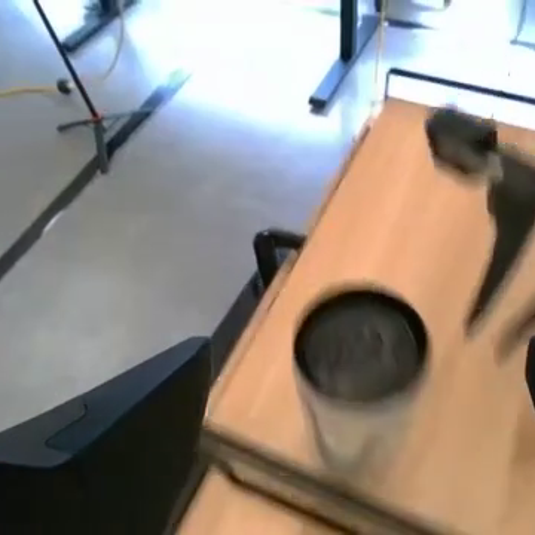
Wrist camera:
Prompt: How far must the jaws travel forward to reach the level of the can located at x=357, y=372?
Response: 0.064 metres forward.

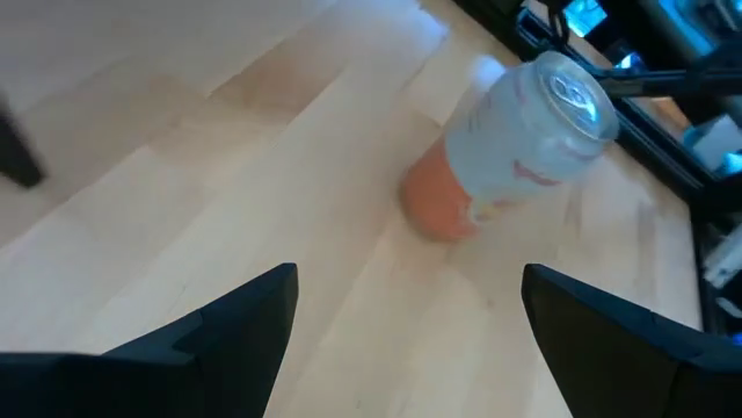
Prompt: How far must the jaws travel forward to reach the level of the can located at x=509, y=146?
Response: 0.094 metres forward.

